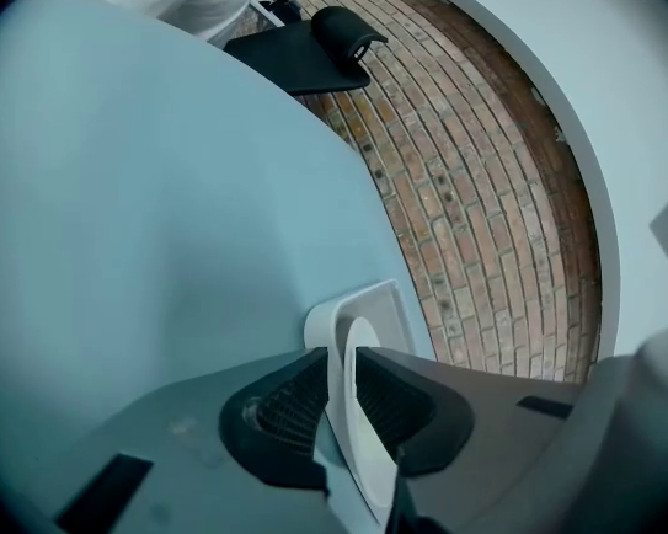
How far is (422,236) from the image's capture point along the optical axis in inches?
22.55

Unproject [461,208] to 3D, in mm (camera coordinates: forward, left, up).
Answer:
(498, -404, 182)

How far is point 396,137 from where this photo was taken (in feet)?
1.747

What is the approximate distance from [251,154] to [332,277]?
0.153 m

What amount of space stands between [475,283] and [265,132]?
2.233ft

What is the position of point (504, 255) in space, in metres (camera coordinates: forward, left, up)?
(0.462, -0.544, 0.032)

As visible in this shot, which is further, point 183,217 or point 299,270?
point 299,270

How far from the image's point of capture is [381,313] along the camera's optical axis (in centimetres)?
26.4

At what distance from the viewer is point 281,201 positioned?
0.563 ft

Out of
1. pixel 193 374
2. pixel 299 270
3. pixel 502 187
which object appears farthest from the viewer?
pixel 502 187

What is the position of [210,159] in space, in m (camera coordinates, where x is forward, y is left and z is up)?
(0.115, 0.095, 0.081)

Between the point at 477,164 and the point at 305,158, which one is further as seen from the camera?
the point at 477,164

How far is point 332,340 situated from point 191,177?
15.1cm

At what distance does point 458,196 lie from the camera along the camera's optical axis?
495 millimetres

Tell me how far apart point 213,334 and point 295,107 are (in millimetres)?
363

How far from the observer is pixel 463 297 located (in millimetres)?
549

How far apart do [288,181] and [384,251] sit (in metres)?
0.291

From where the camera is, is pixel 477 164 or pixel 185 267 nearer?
pixel 185 267

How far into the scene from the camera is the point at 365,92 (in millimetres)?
531

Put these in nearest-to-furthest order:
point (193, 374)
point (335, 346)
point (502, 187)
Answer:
point (193, 374) → point (335, 346) → point (502, 187)

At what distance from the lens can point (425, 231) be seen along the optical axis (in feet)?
1.856

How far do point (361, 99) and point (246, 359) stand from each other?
2.734 feet

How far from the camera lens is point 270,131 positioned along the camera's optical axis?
0.186m
